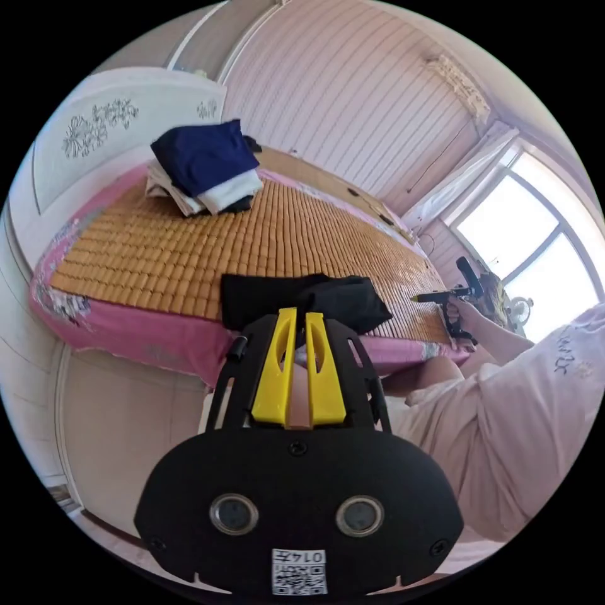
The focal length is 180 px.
1. Estimate depth: the spot at pixel 440,217. [m]
2.32
2. Of the spot at pixel 375,201 and the spot at pixel 397,329, which sits deeper in the scene?
spot at pixel 375,201
3. depth of the spot at pixel 440,241
[m]
2.29
4. Is the spot at pixel 403,210 out past 4 m from the camera? Write 1 for yes and 0 for no.
0
